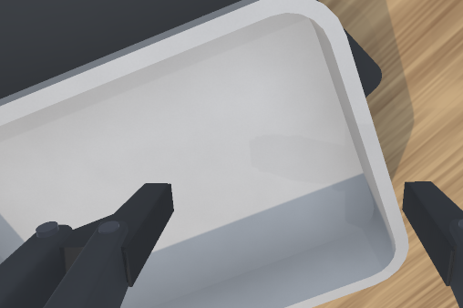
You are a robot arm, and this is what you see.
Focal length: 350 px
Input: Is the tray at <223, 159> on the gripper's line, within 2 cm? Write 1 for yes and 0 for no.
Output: 0
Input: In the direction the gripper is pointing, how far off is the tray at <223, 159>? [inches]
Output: 3.0
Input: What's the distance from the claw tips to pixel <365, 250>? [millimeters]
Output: 115
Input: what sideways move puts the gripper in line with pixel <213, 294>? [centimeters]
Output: left: 4.4
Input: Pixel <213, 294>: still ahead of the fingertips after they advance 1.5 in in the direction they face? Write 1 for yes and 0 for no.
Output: 1
